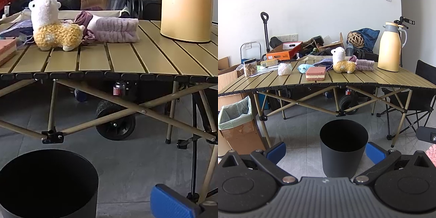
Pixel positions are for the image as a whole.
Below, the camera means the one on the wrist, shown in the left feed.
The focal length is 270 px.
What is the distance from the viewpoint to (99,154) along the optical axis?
1062 millimetres

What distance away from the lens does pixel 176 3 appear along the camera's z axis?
0.648m

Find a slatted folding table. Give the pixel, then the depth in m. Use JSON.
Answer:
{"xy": [154, 63], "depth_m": 0.515}

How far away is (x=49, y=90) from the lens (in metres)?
1.578

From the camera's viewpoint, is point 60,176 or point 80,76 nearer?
point 80,76

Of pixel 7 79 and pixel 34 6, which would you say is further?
pixel 34 6

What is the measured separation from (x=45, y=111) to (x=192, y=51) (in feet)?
3.054

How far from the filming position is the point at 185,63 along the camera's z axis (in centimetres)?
52.0

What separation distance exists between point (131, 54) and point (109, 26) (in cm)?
11.0

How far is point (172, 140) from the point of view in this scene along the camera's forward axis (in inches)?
45.83

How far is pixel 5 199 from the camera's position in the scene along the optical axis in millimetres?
543

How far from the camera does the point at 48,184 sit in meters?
0.665

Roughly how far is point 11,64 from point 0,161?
622 millimetres

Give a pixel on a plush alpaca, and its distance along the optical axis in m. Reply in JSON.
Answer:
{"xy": [53, 25], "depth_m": 0.547}

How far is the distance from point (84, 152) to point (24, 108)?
49.6 centimetres

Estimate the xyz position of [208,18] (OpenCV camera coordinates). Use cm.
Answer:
(26.7, -23.6, 65.8)

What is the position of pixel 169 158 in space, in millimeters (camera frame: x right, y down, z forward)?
(243, 192, 1059)

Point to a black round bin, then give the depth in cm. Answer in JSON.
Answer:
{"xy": [48, 206], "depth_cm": 69.2}

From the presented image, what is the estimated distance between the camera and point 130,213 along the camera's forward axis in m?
0.806

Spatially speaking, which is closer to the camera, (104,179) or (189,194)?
(189,194)
